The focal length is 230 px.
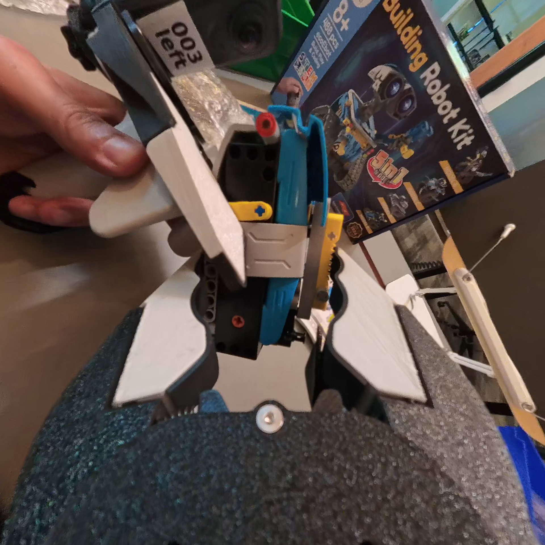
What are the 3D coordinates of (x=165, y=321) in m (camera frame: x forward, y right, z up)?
(0.082, -0.038, -0.018)

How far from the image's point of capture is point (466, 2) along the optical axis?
2411mm

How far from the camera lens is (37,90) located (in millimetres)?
94

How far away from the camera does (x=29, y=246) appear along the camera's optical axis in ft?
0.538

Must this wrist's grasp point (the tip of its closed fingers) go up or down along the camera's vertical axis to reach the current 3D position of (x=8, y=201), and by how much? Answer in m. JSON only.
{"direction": "up", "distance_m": 0.026}

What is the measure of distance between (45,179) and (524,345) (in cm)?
55.0

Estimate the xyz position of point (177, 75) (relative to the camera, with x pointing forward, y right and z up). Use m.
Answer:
(0.160, -0.067, 0.138)

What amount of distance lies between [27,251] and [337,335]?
0.712ft

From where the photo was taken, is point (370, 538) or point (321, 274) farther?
point (321, 274)

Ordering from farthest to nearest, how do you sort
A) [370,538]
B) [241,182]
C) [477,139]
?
[477,139]
[241,182]
[370,538]

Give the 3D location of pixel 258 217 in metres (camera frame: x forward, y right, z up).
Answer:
(0.100, -0.006, 0.024)

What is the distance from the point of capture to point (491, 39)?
353.2cm

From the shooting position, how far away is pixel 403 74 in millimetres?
288

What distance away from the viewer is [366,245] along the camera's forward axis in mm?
474

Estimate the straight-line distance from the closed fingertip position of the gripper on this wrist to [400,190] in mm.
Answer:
295

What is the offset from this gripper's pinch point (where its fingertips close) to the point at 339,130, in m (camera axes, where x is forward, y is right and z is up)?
(0.216, 0.108, 0.213)

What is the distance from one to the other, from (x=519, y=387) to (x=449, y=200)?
275mm

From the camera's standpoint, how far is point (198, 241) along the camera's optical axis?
0.171 m

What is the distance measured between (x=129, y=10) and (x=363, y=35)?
12.29 inches

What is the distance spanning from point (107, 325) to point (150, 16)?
0.651 ft

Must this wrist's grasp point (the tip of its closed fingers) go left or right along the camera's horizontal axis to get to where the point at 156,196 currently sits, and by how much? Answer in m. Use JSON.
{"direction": "left", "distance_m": 0.048}

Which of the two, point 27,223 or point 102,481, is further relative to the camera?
point 27,223

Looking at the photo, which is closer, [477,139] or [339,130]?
[477,139]

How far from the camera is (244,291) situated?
114 mm

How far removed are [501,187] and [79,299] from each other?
0.524 m

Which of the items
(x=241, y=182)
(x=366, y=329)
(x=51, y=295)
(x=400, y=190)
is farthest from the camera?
(x=400, y=190)

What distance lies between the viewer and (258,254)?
10.3cm
